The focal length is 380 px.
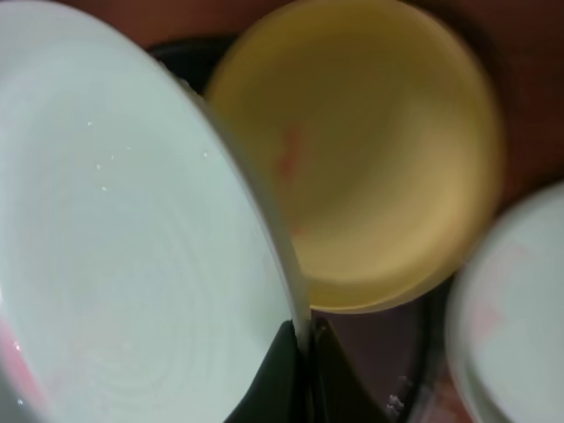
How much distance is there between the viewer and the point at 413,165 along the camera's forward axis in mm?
239

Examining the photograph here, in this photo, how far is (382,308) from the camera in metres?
0.243

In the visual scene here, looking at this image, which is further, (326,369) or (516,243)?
(516,243)

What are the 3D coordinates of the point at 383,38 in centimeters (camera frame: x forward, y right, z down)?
(24.3, 6.6, -11.2)

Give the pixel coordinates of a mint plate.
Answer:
[101, 236]

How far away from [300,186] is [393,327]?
11.1cm

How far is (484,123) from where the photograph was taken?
23.1 centimetres

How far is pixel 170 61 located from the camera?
0.295 meters

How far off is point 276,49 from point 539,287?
225mm

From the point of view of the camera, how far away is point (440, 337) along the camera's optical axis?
235 mm

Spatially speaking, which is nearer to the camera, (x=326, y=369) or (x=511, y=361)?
(x=326, y=369)

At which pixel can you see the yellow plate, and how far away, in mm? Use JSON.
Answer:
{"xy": [370, 154], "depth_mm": 248}

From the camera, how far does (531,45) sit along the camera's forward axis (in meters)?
0.224

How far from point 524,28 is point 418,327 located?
7.68 inches

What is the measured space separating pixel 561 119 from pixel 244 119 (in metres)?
0.202

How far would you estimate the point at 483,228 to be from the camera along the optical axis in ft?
0.750

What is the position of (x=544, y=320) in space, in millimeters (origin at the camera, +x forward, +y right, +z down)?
(214, 153, 63)

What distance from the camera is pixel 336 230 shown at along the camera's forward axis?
0.838 ft
